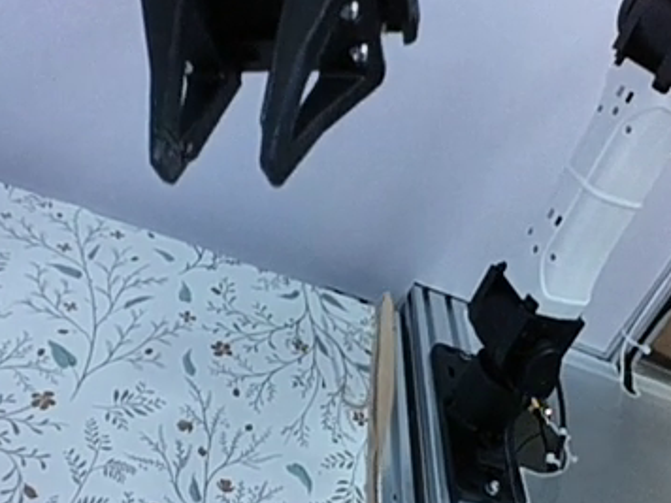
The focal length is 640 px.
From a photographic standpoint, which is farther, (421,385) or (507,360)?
(421,385)

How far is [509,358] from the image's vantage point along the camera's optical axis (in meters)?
0.479

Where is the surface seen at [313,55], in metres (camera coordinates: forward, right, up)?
(0.193, -0.007, 0.061)

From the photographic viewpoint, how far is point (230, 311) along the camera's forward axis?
579 millimetres

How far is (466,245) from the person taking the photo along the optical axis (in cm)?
73.1

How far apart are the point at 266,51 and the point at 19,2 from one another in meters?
0.506

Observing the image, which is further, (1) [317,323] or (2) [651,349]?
(2) [651,349]

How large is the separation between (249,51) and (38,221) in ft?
1.408

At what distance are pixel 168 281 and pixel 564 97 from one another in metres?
0.443

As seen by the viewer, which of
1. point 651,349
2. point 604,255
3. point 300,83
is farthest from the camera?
point 651,349

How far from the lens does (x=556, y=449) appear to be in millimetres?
569

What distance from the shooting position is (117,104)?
65.3cm

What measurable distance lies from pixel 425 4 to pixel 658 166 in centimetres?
30.1

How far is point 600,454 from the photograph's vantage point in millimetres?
591

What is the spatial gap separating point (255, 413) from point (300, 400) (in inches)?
1.80

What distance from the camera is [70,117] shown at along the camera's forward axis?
66.0 cm

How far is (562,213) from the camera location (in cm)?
44.3

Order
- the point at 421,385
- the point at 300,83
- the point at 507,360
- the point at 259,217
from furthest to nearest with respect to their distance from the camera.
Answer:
the point at 259,217
the point at 421,385
the point at 507,360
the point at 300,83

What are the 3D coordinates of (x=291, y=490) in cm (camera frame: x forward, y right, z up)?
(42.7, -3.2, -16.6)

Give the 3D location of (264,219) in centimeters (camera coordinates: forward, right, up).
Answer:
(72.0, -7.9, 3.6)

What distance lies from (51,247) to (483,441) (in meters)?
0.428

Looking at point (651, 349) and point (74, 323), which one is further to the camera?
point (651, 349)

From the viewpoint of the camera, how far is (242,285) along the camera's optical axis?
0.622m
